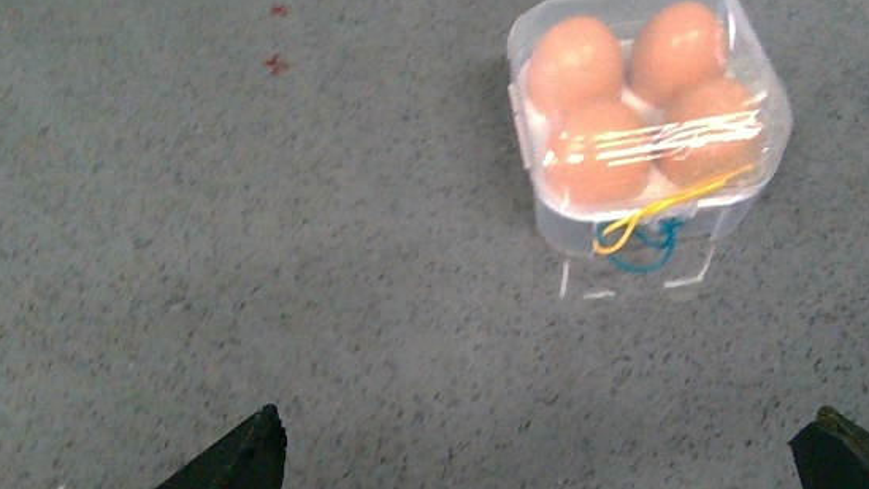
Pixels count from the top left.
What is the vertical displacement of the egg at (x=681, y=48) from the gripper axis in the gripper's own frame? -> Up by 29 mm
In the approach direction, what's the distance between the fingertips and the egg at (x=681, y=48)? -> ~195 mm
What is the separation between the fingertips and the box at (x=677, y=180)? -> ~170 mm
How far sideways must you move the gripper to be aligned with the egg at (x=681, y=48)? -> Right by 73 mm
